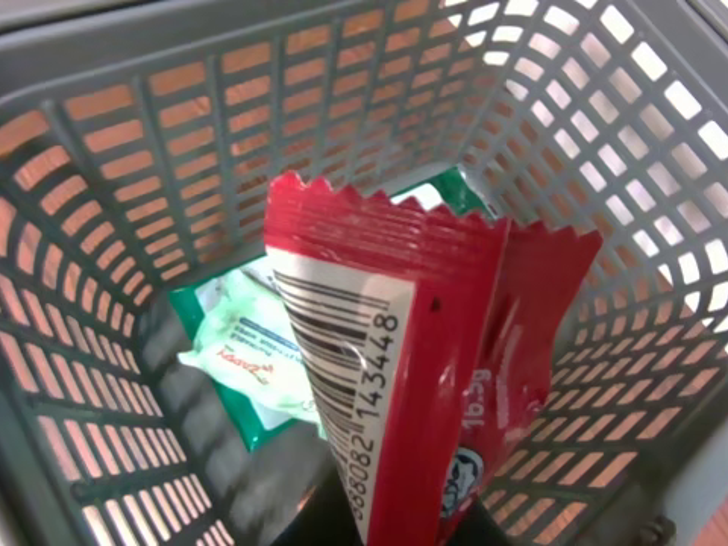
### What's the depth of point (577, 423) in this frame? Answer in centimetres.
29 centimetres

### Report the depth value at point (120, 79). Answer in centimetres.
22 centimetres

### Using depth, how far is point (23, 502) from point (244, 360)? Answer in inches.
9 inches

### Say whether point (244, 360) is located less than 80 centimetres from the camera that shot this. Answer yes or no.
yes

